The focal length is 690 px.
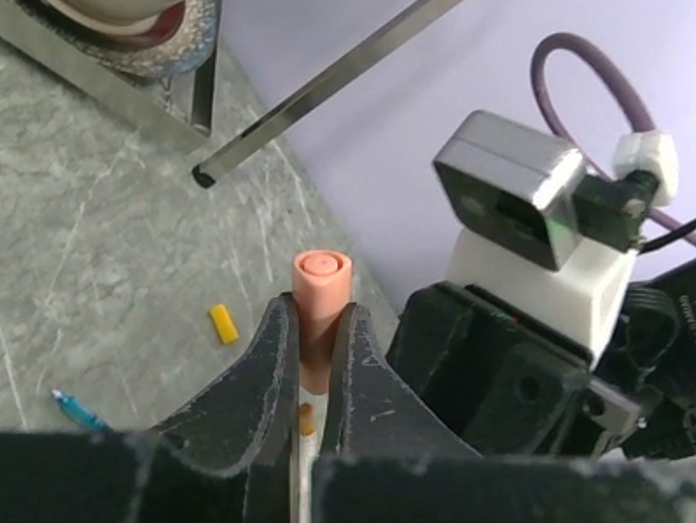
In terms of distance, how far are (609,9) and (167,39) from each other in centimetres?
44.1

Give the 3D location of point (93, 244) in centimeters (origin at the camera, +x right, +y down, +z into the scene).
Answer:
(-17.7, -1.2, 47.6)

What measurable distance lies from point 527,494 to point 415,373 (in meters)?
0.19

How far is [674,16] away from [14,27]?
0.60 metres

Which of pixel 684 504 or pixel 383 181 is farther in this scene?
pixel 383 181

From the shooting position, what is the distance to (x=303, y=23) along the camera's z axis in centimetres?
79.3

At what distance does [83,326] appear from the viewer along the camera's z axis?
43.6 cm

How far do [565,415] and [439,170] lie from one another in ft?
0.27

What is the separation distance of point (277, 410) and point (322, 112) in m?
0.76

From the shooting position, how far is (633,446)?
314 mm

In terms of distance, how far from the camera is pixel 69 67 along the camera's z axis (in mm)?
496

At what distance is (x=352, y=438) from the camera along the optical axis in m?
0.08

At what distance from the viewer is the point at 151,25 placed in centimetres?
56.1

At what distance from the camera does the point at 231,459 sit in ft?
0.23

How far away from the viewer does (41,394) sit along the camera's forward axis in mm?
392

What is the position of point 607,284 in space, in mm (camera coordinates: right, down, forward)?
(79, 7, 207)

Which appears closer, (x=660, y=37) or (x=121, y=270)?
(x=121, y=270)

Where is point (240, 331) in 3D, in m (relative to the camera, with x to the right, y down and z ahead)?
(-0.088, 0.057, 0.564)

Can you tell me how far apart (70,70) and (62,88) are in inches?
1.01

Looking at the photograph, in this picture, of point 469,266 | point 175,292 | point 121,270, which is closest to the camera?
point 469,266

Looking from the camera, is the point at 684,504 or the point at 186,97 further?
the point at 186,97

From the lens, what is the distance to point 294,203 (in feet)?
2.41

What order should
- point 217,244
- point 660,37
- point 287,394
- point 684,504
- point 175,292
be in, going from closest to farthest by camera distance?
point 684,504 → point 287,394 → point 175,292 → point 217,244 → point 660,37
